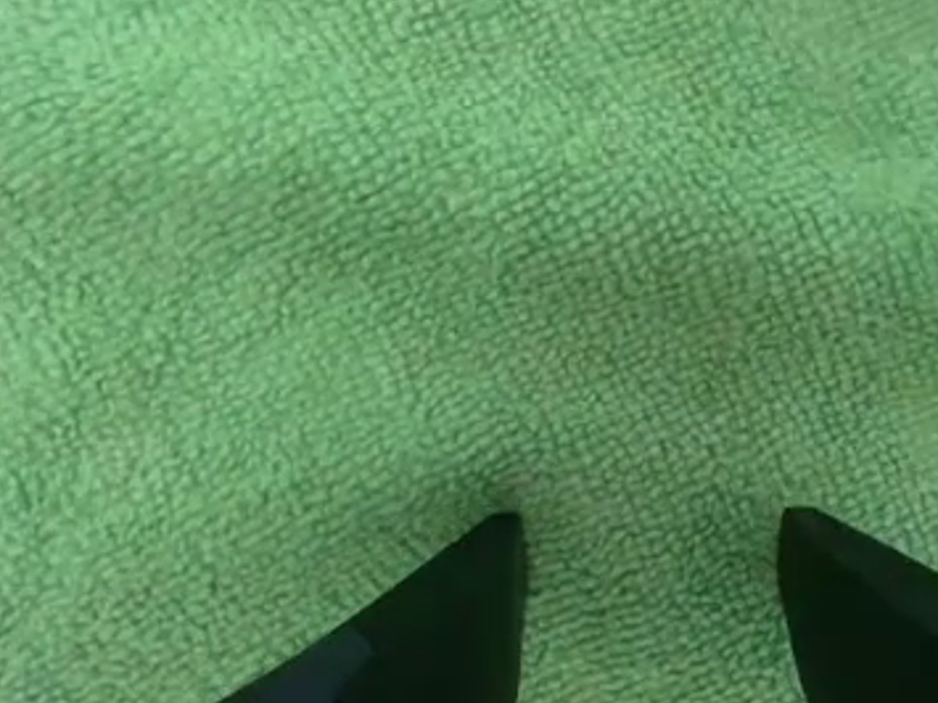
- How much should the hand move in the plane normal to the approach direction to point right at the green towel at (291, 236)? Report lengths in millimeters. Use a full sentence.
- The alignment correction needed for the green towel at (291, 236) in gripper coordinates is 44 mm left and 39 mm up.
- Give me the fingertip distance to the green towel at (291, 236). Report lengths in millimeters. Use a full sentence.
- The separation between the fingertips and the green towel at (291, 236) measures 59 mm.
